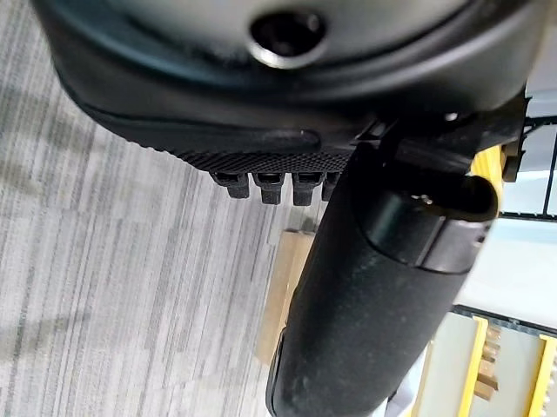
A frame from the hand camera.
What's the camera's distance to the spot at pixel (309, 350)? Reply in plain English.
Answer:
The distance between the lens and the spot at pixel (309, 350) is 8.2cm.
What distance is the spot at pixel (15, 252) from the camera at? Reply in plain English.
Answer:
The distance from the camera to the spot at pixel (15, 252) is 47.5cm.
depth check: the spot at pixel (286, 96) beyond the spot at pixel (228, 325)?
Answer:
No
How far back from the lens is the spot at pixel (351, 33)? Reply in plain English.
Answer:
The depth of the spot at pixel (351, 33) is 4.1cm.
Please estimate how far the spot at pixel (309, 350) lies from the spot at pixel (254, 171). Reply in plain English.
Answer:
The actual distance between the spot at pixel (309, 350) and the spot at pixel (254, 171) is close to 7.2cm.
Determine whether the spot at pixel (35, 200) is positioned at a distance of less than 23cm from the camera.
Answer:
No
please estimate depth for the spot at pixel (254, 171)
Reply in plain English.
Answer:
In camera coordinates, the spot at pixel (254, 171) has a depth of 11.3cm.
